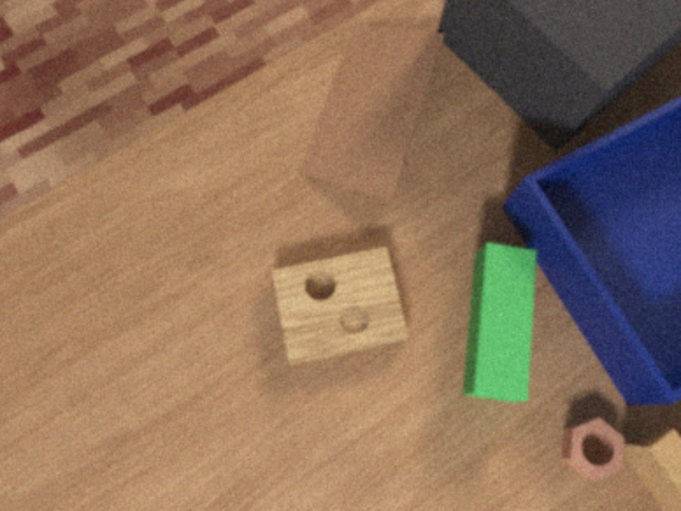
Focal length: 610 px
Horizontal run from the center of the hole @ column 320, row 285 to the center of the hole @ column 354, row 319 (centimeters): 4 cm
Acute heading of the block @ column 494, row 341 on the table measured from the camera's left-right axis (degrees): 82°
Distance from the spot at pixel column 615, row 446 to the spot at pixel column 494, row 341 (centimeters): 12 cm
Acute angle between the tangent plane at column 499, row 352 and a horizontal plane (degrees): 0°
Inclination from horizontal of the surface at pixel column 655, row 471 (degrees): 89°
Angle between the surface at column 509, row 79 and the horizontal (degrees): 90°
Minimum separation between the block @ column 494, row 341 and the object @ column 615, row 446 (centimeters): 4 cm
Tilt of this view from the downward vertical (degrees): 14°
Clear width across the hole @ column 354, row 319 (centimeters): 2 cm
